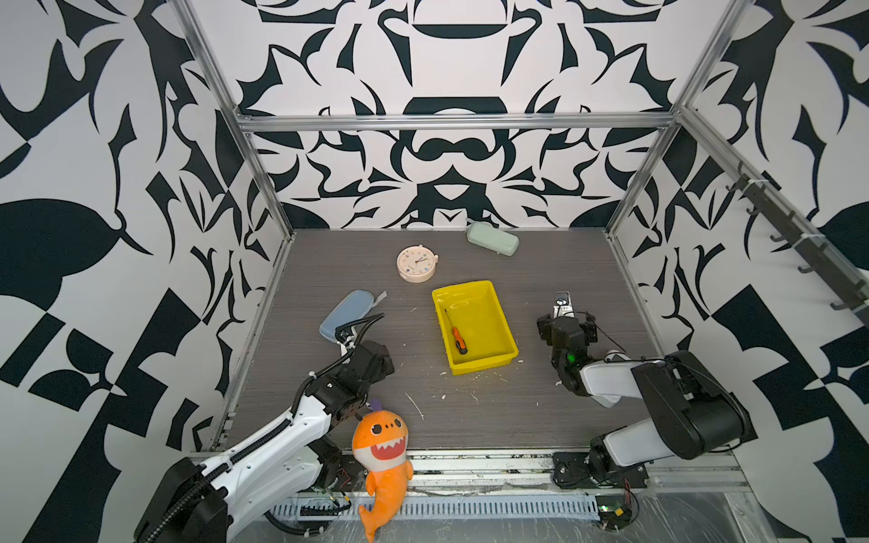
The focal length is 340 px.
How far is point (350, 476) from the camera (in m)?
0.737
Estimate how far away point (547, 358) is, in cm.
93.3
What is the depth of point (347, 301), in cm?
102.5
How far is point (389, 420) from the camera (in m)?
0.759
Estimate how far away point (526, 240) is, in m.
1.235
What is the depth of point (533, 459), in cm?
77.8
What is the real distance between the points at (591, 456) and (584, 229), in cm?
80.7
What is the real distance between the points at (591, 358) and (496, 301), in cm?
29.4
